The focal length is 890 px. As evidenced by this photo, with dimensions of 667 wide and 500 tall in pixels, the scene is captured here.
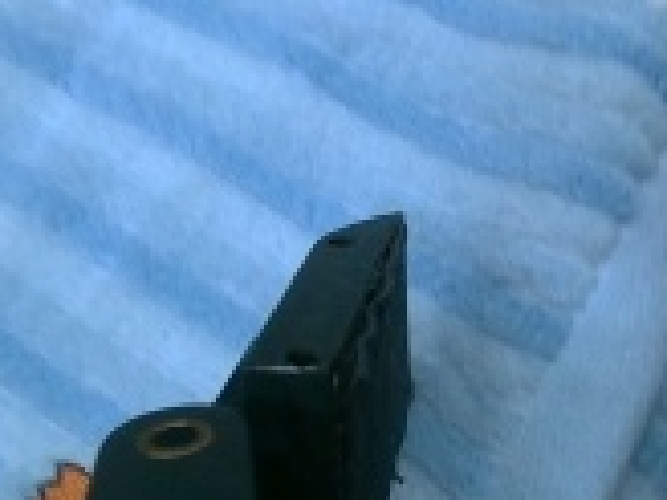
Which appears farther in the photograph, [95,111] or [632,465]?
[95,111]

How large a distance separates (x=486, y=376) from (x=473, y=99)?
0.128ft

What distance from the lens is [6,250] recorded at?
12.8 cm

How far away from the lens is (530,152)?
109 millimetres

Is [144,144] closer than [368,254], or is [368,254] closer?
[368,254]

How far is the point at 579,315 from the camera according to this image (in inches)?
3.83

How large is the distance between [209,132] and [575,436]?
6.8 centimetres

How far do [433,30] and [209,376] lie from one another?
5.7 cm

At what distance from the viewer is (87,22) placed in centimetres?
14.5

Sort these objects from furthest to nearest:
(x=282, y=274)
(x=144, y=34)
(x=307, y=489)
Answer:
(x=144, y=34) → (x=282, y=274) → (x=307, y=489)

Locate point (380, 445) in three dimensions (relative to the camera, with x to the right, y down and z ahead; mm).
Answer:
(5, 18, 81)

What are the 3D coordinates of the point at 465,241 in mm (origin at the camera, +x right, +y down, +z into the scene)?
(17, -1, 110)

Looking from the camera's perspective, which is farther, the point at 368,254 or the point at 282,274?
the point at 282,274

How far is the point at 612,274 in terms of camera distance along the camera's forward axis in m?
0.098

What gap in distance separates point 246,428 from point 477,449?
0.122 feet

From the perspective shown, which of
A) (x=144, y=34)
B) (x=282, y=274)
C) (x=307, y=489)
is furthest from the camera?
(x=144, y=34)

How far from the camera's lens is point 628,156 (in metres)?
0.102

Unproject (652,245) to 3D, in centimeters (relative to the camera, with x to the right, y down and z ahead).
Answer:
(3.7, 0.0, 9.9)

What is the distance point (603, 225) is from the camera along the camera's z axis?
3.95 inches

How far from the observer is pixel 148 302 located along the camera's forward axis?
0.397ft

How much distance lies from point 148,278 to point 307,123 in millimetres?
30

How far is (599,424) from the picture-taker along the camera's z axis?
9.2 centimetres

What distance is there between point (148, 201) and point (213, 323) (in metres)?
0.021
